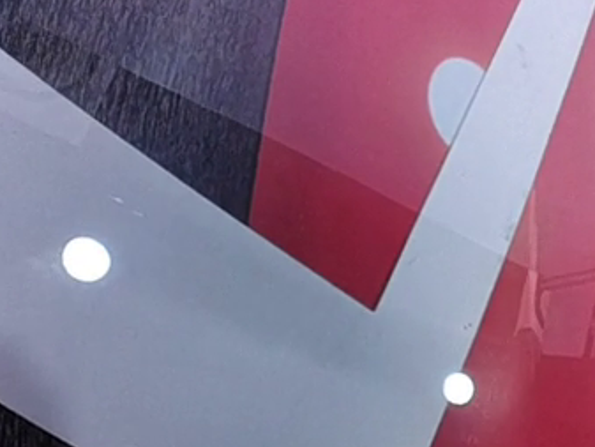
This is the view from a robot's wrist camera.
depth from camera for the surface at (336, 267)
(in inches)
Roughly 4.9 in

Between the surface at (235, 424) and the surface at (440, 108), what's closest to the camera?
The surface at (235, 424)

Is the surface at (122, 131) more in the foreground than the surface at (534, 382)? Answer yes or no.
Yes

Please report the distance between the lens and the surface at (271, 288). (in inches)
Roughly 4.6 in

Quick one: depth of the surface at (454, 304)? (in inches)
Roughly 5.3 in

